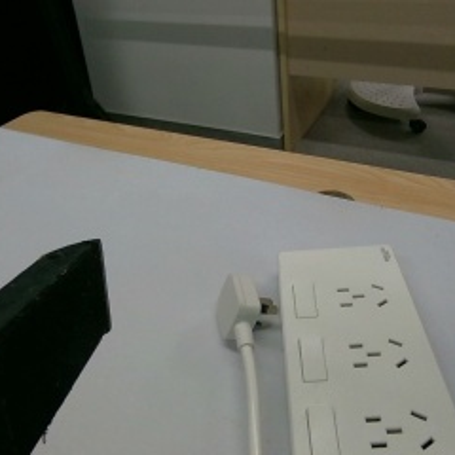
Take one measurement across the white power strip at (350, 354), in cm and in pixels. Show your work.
Physical size ≈ 8.4 cm
Edges: (287, 360), (430, 348)
Size in the image = √((430 - 287)² + (360 - 348)²) = 144 px
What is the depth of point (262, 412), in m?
0.243
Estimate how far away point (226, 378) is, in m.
0.261
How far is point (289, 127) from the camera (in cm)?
164.3
